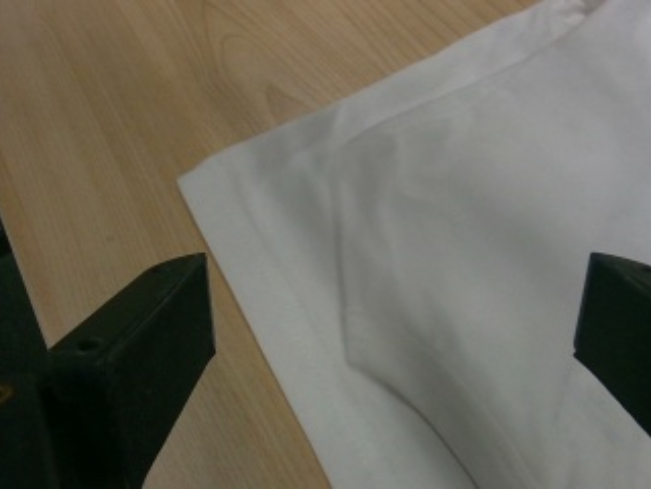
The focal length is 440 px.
The spot at column 613, row 424 sits 14 cm from the camera.
The estimated depth of the spot at column 304, row 410 from the camera is 16 cm.
Along the camera's viewing axis, the spot at column 145, row 188 is 20 cm out.
The spot at column 448, row 457 sits 15 cm from the camera.
The real-world distance between the spot at column 649, row 49 and the spot at column 456, row 322 is approximately 17 cm.
